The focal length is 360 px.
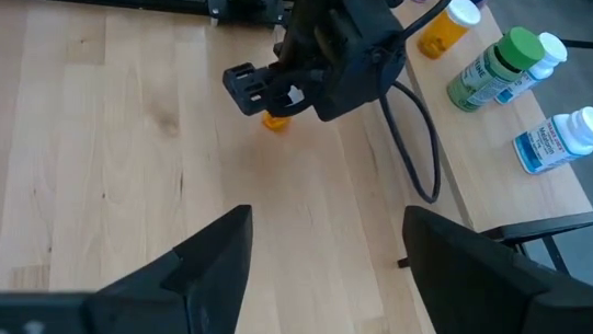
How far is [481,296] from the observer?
0.068 meters

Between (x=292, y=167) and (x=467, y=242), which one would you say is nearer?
(x=467, y=242)

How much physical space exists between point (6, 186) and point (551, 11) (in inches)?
130.58

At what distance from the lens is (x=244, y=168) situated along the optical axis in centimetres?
47.6

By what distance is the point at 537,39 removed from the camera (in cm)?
38.9

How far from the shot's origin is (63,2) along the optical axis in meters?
0.495

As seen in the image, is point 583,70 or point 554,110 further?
point 583,70

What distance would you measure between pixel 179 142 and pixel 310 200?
19.2cm

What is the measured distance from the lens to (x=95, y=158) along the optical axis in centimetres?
41.8

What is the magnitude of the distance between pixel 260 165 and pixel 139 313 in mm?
438

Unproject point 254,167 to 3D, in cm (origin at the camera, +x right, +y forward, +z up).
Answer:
(-5.7, 48.2, 0.0)

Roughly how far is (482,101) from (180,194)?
38.4cm

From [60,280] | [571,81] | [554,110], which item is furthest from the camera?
[571,81]

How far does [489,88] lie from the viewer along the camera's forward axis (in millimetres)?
409

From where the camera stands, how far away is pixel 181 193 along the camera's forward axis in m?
0.434

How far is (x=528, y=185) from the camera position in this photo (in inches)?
16.68

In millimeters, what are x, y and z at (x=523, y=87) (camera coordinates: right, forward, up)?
(282, 445, 99)

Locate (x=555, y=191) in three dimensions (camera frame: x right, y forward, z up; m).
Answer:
(0.315, 0.435, -0.029)

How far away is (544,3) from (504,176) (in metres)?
2.956

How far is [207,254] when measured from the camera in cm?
7.5

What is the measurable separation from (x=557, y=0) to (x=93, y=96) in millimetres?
3394

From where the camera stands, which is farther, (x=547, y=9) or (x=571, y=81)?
(x=547, y=9)

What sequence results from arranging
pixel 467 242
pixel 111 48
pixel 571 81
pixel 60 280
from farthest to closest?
pixel 571 81
pixel 111 48
pixel 60 280
pixel 467 242
